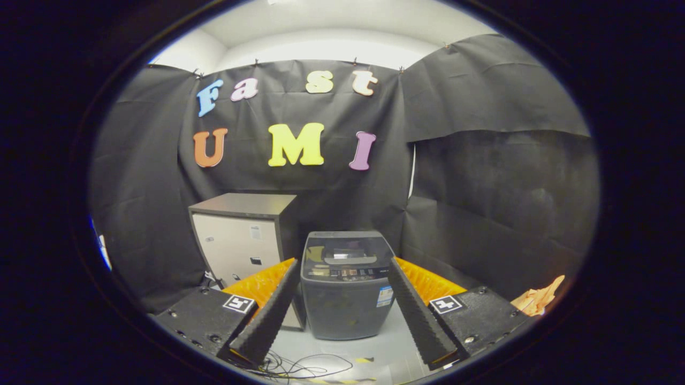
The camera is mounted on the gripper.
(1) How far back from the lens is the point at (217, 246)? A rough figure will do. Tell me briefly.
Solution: The camera is 37 cm from the point at (217, 246).
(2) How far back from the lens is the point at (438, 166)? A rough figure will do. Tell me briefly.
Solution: The camera is 82 cm from the point at (438, 166).
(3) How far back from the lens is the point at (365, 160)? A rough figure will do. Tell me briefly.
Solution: The camera is 99 cm from the point at (365, 160).
